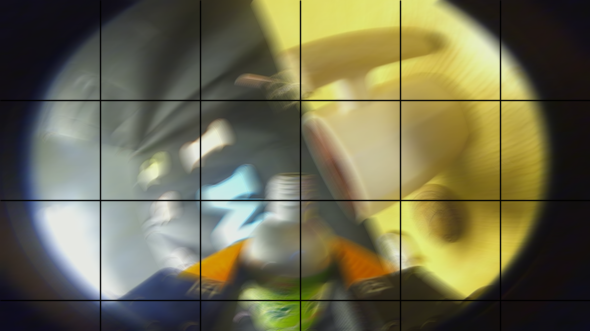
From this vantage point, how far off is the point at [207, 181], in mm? 743 mm
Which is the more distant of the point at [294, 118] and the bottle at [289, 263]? the point at [294, 118]
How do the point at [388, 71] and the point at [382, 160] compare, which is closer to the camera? the point at [382, 160]
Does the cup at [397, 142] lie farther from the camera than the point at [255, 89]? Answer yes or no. no
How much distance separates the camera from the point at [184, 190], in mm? 773 mm
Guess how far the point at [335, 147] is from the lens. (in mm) 77 mm
